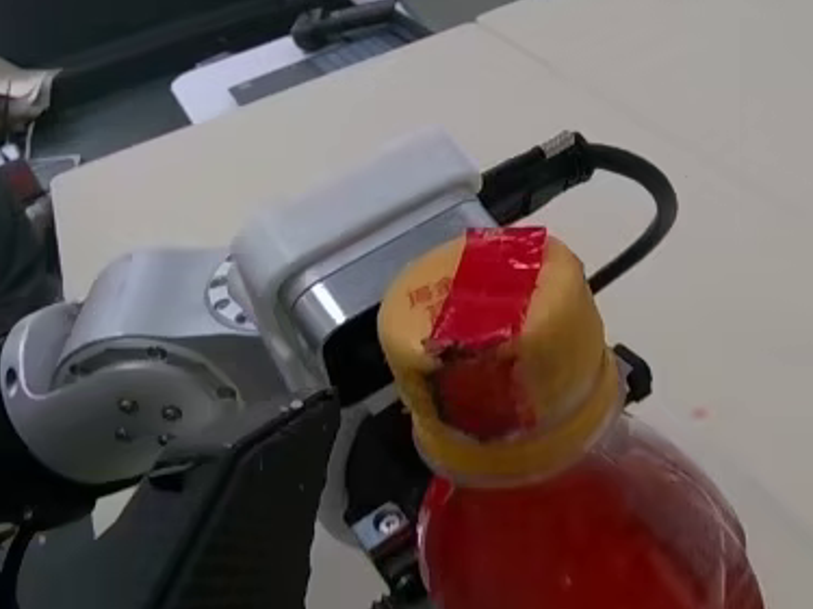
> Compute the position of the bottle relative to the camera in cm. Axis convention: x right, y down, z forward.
0.6, 3.0, 12.1
